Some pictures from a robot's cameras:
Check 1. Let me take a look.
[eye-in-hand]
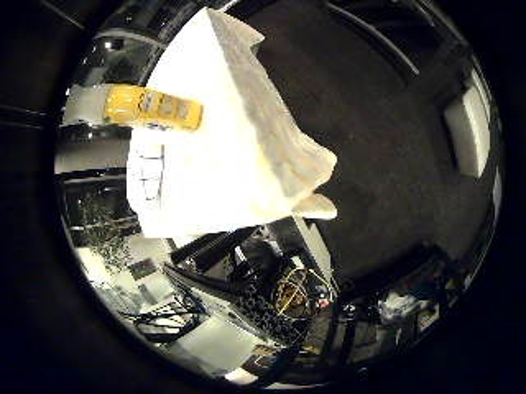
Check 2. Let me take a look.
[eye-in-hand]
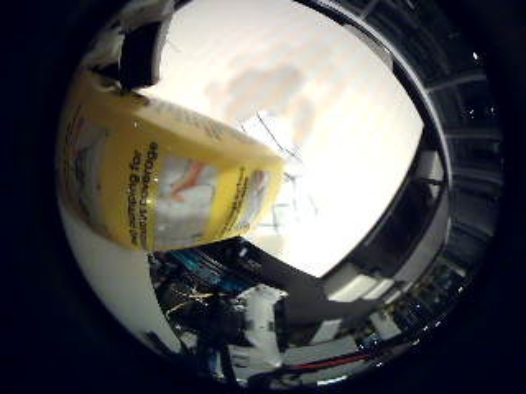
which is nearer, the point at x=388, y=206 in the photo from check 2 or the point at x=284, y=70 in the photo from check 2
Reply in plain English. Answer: From the camera's viewpoint, the closer of the point at x=388, y=206 in the photo from check 2 and the point at x=284, y=70 in the photo from check 2 is the point at x=284, y=70 in the photo from check 2.
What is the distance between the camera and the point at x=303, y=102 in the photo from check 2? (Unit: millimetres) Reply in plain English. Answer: As far as I can tell, the point at x=303, y=102 in the photo from check 2 is 370 millimetres from the camera.
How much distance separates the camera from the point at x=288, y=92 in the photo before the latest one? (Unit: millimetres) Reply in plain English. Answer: Along the camera's viewing axis, the point at x=288, y=92 in the photo before the latest one is 798 millimetres out.
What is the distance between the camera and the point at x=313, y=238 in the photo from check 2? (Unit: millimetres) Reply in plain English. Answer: From where the picture was taken, the point at x=313, y=238 in the photo from check 2 is about 380 millimetres away.
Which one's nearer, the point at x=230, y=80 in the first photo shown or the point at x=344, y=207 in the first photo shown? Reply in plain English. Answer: Of the point at x=230, y=80 in the first photo shown and the point at x=344, y=207 in the first photo shown, the camera is closer to the point at x=230, y=80 in the first photo shown.
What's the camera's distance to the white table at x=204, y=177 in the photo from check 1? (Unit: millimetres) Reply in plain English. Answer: The distance between the camera and the white table at x=204, y=177 in the photo from check 1 comes out to 170 millimetres.
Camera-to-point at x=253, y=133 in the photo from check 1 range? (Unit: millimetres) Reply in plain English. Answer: The camera sees the point at x=253, y=133 in the photo from check 1 at a depth of 137 millimetres.
